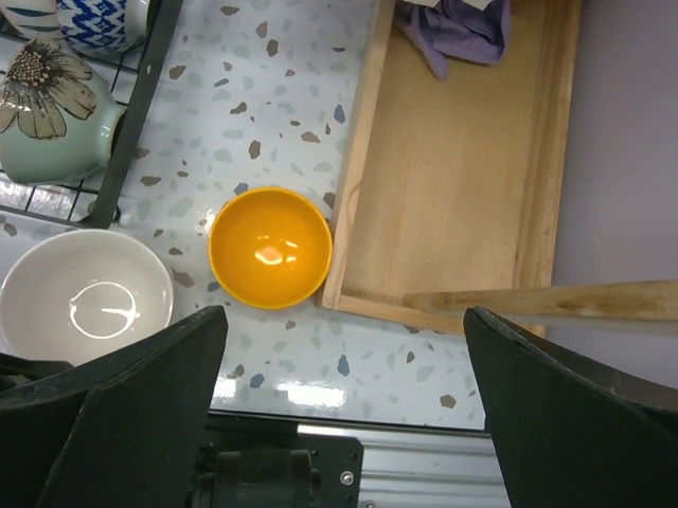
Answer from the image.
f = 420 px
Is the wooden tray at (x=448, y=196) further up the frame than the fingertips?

Yes.

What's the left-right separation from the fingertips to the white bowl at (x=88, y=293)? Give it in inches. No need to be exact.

10 in to the left.

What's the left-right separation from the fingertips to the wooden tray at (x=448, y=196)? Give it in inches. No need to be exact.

5 in to the right.

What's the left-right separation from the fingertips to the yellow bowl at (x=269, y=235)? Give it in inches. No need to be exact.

3 in to the left.

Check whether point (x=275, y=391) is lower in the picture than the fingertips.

Yes.

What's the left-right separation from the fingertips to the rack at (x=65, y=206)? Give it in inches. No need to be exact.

11 in to the left.

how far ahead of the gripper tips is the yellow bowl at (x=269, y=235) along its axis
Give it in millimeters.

Approximately 199 mm.

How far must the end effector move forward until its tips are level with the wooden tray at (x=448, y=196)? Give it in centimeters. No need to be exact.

Approximately 28 cm.

